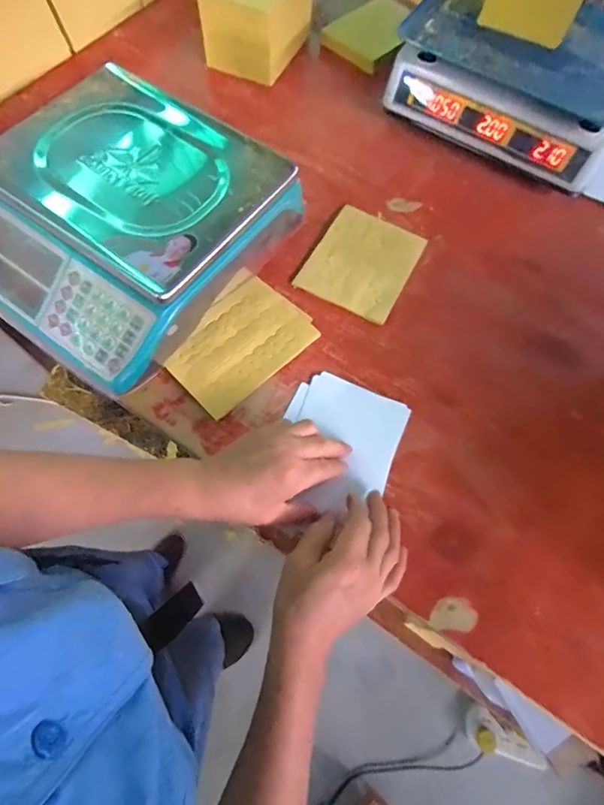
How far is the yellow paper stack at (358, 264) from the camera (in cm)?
56.1
